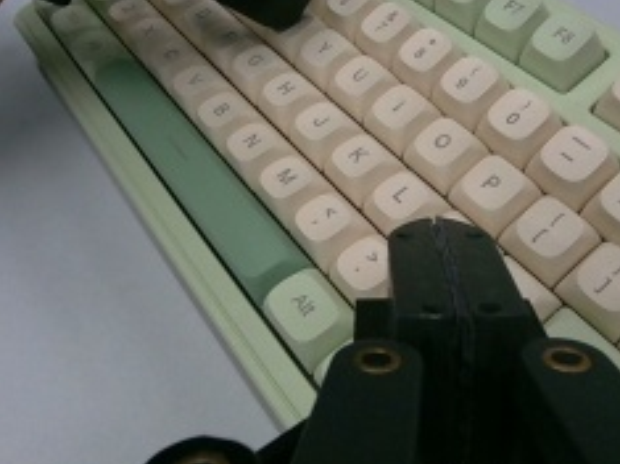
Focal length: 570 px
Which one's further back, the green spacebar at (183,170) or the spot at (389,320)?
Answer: The green spacebar at (183,170)
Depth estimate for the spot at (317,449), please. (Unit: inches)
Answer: Approx. 2.1 inches
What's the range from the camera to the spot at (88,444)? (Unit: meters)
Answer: Approx. 0.169 meters
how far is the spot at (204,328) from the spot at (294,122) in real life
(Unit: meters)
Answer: Approx. 0.067 meters
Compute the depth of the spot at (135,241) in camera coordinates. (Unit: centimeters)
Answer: Approx. 20.1 centimeters
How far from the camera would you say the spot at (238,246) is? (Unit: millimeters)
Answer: Approx. 157 millimeters
